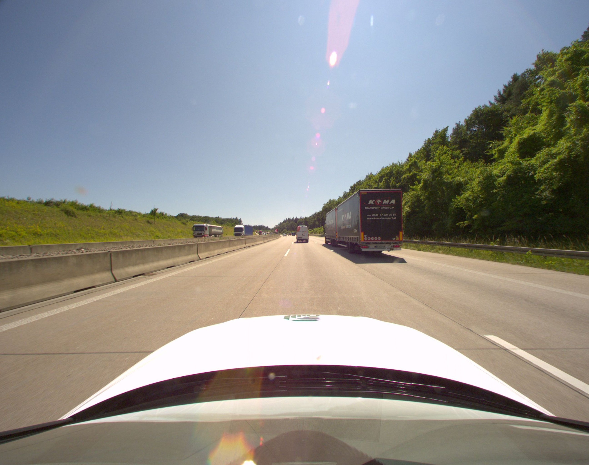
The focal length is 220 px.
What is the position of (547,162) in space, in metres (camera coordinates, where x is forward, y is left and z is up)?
(12.55, -14.16, 3.90)

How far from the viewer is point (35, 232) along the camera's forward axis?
25231 millimetres

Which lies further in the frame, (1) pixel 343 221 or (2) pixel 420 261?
(1) pixel 343 221

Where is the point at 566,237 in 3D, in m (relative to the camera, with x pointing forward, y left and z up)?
(12.01, -14.59, -0.35)

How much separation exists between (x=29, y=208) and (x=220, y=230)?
96.1 ft

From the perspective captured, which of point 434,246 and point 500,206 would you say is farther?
point 434,246

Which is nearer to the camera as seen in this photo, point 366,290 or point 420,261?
point 366,290

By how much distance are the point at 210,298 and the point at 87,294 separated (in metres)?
3.51

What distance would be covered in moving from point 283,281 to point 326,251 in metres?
11.6

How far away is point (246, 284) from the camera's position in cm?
662

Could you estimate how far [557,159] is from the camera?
1143 cm

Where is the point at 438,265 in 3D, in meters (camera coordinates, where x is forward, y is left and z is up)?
(9.90, -6.31, -1.53)

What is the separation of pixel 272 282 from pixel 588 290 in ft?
27.1

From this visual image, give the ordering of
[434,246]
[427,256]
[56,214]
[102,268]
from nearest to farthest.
1. [102,268]
2. [427,256]
3. [434,246]
4. [56,214]

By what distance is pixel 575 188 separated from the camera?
11019 mm

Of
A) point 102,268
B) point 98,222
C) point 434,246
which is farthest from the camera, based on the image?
point 98,222

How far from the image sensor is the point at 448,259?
1210 centimetres

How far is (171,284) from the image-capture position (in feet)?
22.4

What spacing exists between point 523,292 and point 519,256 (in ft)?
22.0

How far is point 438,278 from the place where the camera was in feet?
23.9

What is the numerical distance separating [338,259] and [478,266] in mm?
6362

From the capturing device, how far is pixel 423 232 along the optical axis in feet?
82.1

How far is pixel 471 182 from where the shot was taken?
56.8 feet
